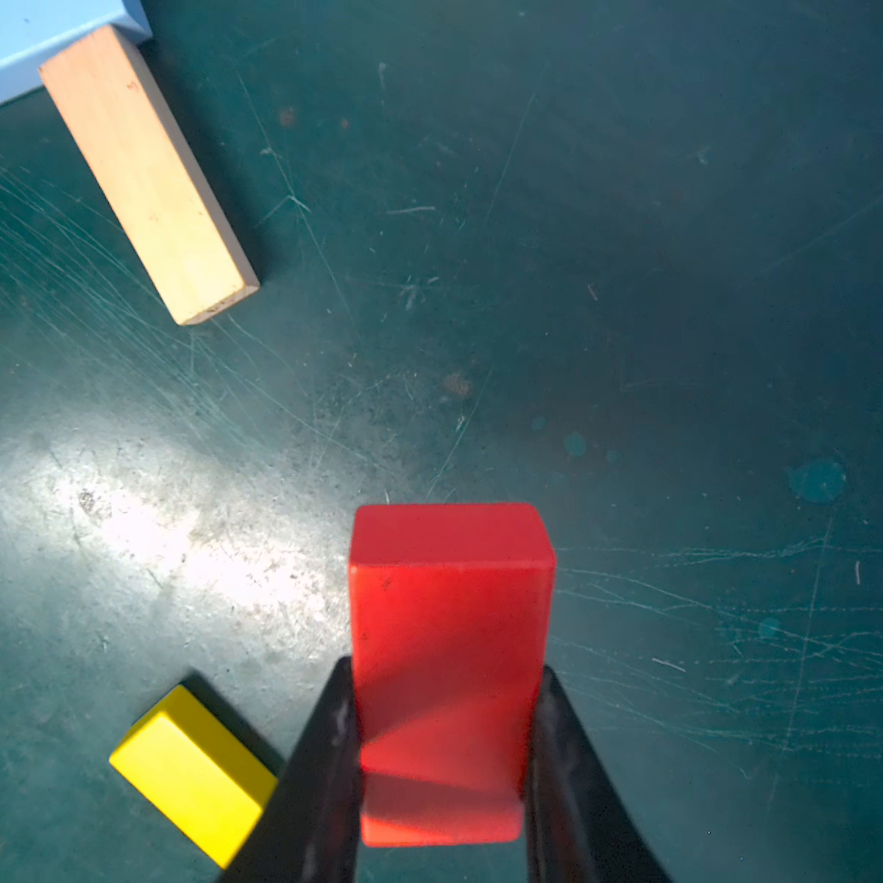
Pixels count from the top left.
If you scatter-plot the objects' pixel coordinates on matplotlib's default y-up axes without inverting them, which of the yellow block at column 184, row 761 or the red block at column 449, row 568 is plotted higher?
the yellow block
Which side of the red block at column 449, row 568 would I tap, right or left as seen in the image, to move it closer to the yellow block at column 184, row 761?
right
Rejecting the object shown higher in the frame, which of the yellow block at column 184, row 761 or the red block at column 449, row 568 would be chosen?
the yellow block
After rotating the picture half a turn, is the red block at column 449, row 568 on the right or left of the yellow block at column 184, row 761?
left
